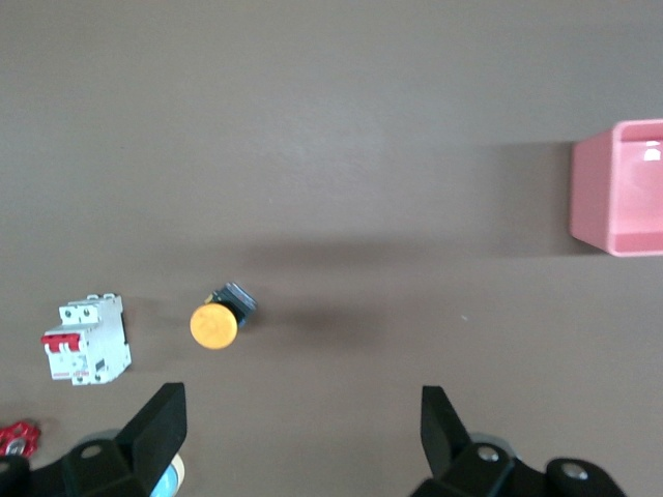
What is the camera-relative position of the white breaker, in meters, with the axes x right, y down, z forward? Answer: [-0.219, 0.088, 0.352]
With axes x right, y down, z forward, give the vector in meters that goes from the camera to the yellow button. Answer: [-0.101, 0.059, 0.333]
